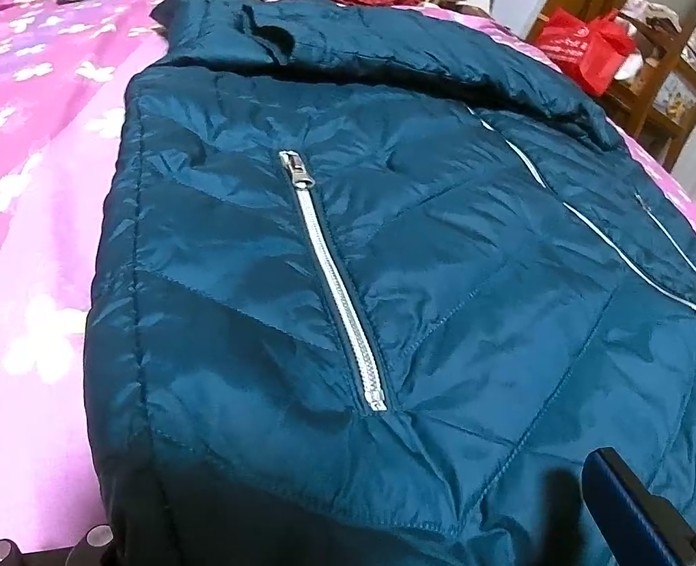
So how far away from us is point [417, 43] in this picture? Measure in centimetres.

31.1

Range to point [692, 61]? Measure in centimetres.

100.3

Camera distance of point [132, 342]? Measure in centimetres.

11.6

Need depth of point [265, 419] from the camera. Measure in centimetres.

11.4

